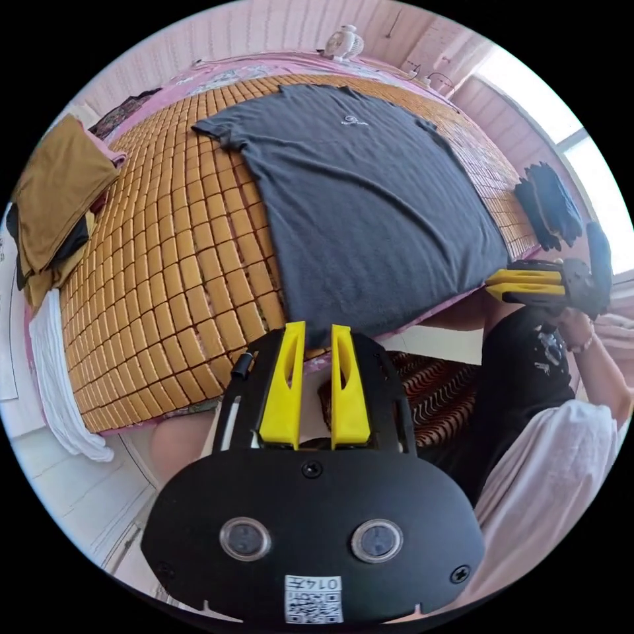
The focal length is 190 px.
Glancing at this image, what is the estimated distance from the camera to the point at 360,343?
10.4cm

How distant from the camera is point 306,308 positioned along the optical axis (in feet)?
0.625

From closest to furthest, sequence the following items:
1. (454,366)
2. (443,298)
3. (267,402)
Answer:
(267,402) < (443,298) < (454,366)

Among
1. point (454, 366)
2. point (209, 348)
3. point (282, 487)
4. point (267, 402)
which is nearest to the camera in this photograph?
point (282, 487)

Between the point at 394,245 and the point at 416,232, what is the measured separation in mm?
49

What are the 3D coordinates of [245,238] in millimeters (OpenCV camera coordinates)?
(-84, -96, 191)

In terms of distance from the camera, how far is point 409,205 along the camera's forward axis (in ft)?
0.731

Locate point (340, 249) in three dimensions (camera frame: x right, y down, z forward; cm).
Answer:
(2.4, -8.3, 20.0)

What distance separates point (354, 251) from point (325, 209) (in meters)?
0.065

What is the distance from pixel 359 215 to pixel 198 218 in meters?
0.202

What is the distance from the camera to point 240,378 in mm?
80

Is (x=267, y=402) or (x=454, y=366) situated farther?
(x=454, y=366)

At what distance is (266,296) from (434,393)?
36.1cm

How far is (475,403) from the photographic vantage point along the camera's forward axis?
0.233 m

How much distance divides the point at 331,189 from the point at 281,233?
96mm

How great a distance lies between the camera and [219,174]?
187 mm

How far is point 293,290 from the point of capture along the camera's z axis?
189 mm

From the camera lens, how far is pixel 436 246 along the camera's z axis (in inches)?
8.75

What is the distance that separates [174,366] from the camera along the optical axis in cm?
16.7

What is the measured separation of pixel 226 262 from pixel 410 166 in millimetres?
344

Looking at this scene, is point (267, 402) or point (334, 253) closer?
point (267, 402)

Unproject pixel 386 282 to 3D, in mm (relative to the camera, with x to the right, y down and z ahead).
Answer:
(79, -48, 206)

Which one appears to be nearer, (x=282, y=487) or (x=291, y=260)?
(x=282, y=487)
